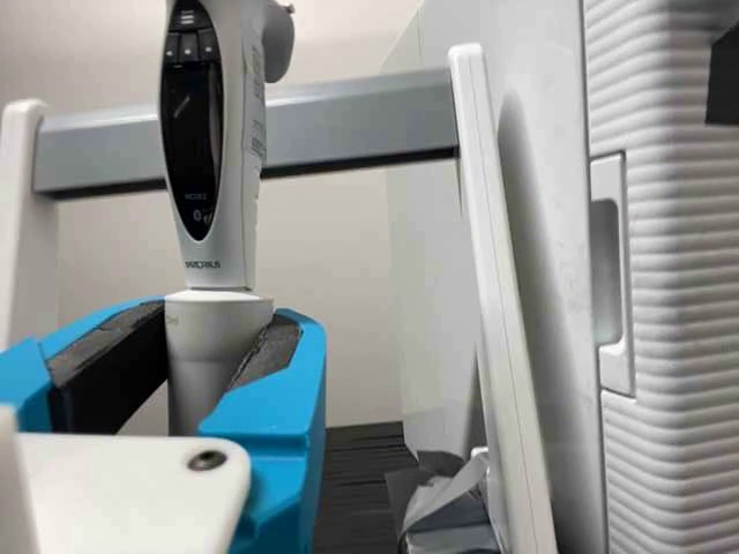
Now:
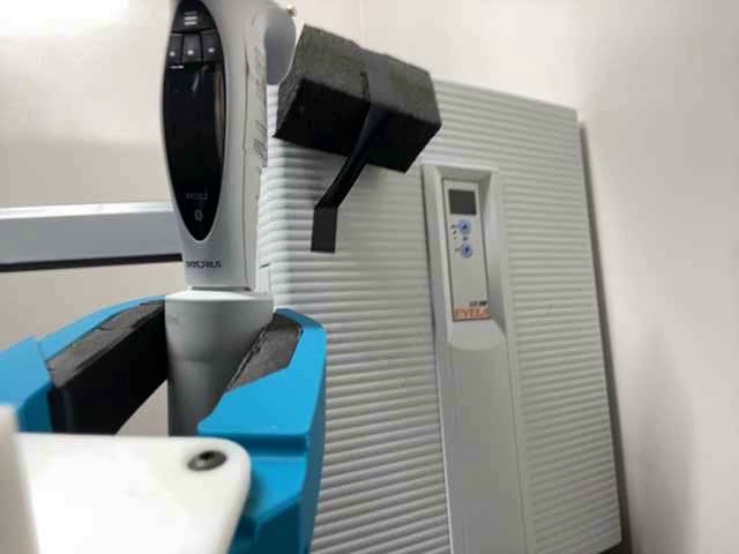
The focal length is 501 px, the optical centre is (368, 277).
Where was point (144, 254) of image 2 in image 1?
[399, 152]
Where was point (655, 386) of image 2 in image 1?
out of view
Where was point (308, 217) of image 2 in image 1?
[701, 63]
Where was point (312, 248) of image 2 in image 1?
[707, 119]
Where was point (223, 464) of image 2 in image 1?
on the gripper
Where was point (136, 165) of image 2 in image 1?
[299, 65]
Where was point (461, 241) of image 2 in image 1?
out of view
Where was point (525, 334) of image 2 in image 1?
out of view
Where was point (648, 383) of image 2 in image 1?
out of view
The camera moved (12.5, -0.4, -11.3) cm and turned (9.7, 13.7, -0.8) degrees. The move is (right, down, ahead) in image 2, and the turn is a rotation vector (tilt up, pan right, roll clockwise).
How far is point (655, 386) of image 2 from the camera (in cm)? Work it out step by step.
Same point in image 1: out of view, so can't triangulate
Depth ≈ 43.7 cm
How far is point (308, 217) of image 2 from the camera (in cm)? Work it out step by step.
Same point in image 1: (701, 63)
Lens distortion: small
Corrected for the turn = (701, 63) rotated by (-9.7, -13.7, 0.8) degrees = (540, 178)
Shift in x = 540 - 308 = 232 px
Pixels from centre = 540 - 368 = 172 px
Depth = (focal length × move right - pixels from centre × move ahead) / shift = (501 × 12.5 - 172 × (-11.3)) / 232 = (6262.5 - (-1943.6)) / 232 = 8206.1 / 232 = 35.4 cm
